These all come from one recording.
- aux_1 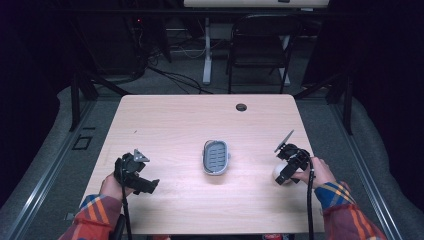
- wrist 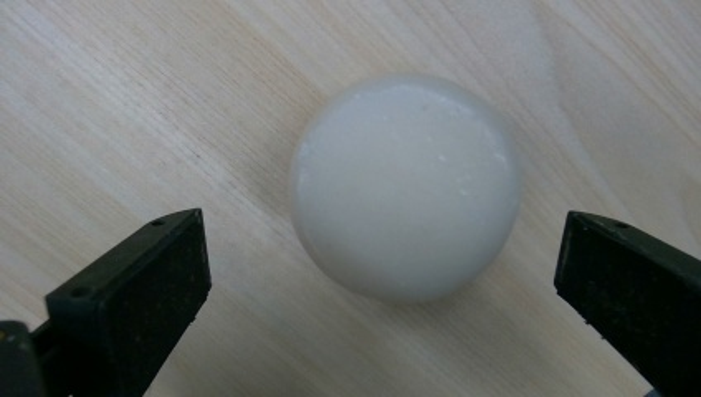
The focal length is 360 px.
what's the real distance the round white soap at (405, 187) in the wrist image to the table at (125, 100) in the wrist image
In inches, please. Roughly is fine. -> approximately 4 in
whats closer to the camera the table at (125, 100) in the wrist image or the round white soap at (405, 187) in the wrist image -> the round white soap
